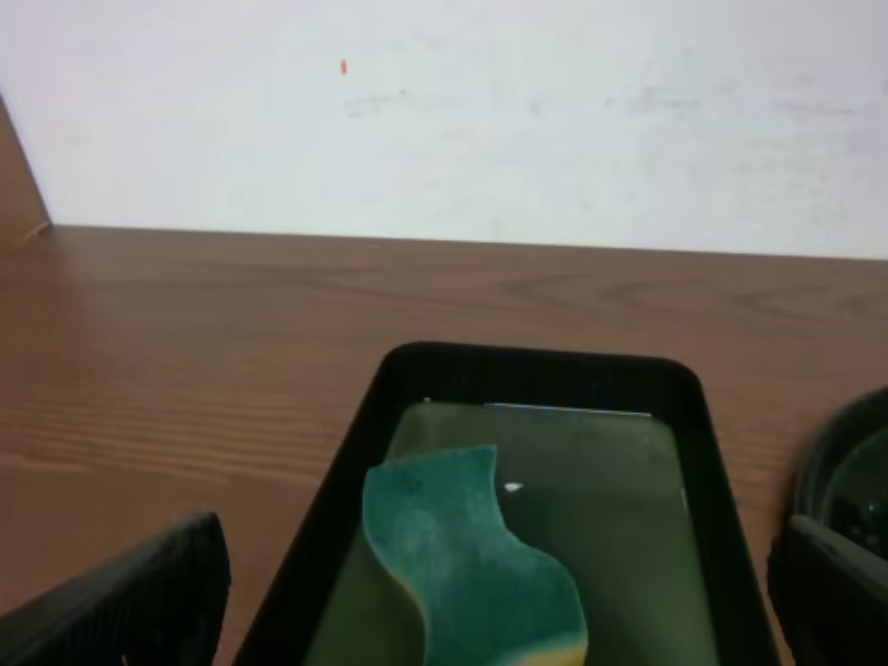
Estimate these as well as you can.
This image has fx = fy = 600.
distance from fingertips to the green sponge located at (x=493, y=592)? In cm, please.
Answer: Around 15.6 centimeters, I'd say.
